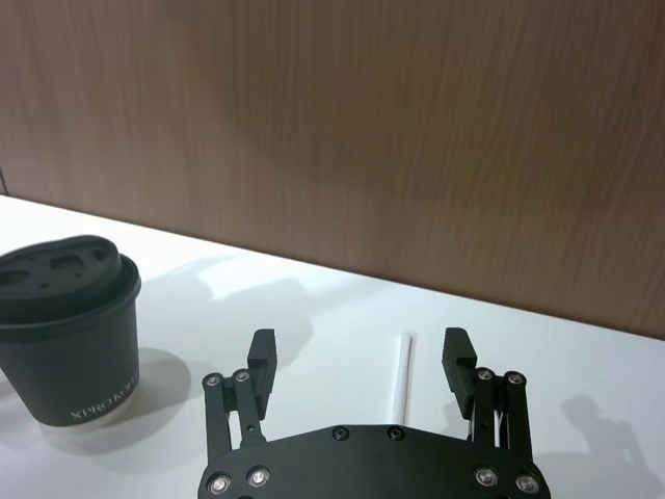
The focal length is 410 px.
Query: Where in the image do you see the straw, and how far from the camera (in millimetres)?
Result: (402,378), 321 mm
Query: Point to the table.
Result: (312,301)
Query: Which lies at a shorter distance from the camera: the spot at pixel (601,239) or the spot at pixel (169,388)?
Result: spot at pixel (169,388)
